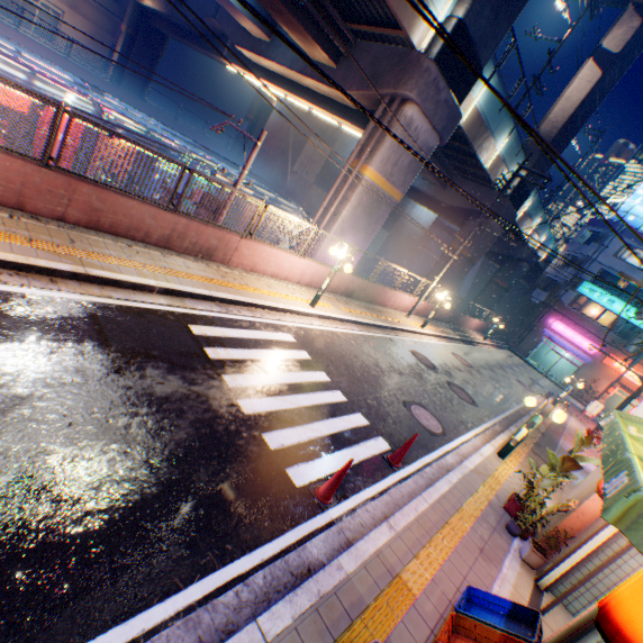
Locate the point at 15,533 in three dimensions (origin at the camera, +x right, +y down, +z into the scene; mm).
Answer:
(-2705, 1873, 3205)

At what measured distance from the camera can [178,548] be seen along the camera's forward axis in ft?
12.6

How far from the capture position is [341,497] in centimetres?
582

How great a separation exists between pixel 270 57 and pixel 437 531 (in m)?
21.3

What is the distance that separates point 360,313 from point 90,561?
13.0 meters

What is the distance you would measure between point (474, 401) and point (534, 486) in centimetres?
787

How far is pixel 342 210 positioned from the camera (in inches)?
610

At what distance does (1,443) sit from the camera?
12.3ft

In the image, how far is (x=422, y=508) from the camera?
6390 mm

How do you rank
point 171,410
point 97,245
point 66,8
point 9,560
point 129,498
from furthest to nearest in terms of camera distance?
point 66,8 > point 97,245 > point 171,410 > point 129,498 > point 9,560

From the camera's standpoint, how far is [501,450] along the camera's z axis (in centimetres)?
1047

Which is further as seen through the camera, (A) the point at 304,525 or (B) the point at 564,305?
(B) the point at 564,305

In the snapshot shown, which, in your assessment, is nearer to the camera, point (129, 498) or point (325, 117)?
point (129, 498)

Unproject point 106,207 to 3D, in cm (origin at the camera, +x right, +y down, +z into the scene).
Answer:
(-479, -254, 807)

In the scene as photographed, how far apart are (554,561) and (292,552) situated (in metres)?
5.00

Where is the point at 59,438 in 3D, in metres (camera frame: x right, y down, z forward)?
(-2.98, 1.33, 4.11)

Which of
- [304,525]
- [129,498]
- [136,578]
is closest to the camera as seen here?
[136,578]

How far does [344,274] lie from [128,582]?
1301cm

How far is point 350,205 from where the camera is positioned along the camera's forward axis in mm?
15392

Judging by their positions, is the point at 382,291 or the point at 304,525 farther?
the point at 382,291

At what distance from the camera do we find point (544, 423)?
1757cm

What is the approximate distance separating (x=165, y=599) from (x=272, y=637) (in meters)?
1.08

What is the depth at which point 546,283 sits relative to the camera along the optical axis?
40121 mm
